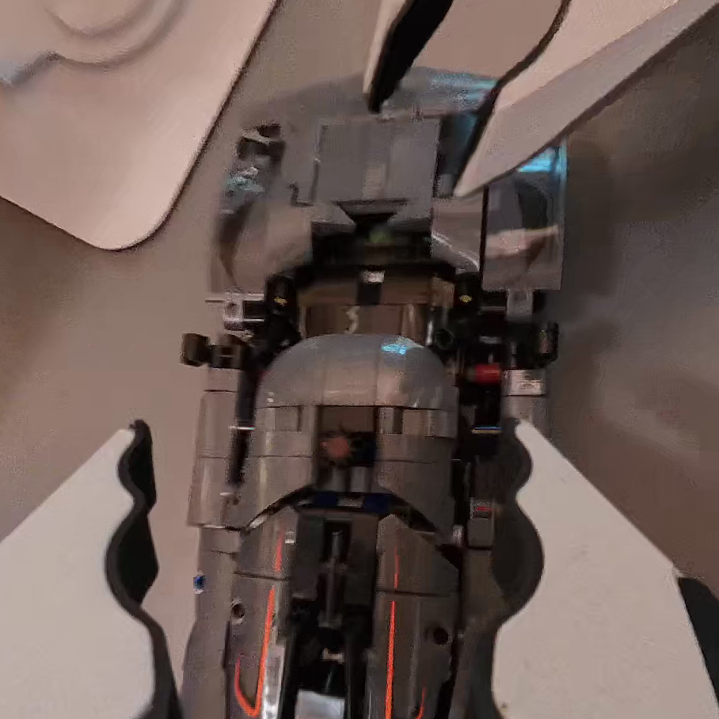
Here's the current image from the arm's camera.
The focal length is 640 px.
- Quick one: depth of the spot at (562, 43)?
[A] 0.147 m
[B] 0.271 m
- A
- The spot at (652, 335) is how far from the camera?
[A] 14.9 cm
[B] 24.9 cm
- B
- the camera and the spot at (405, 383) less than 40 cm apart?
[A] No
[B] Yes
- B
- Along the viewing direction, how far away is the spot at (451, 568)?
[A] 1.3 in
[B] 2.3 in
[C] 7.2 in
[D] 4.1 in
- C
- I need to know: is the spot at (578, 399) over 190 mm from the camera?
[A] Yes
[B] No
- A
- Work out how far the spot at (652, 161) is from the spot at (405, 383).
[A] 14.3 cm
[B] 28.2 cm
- A
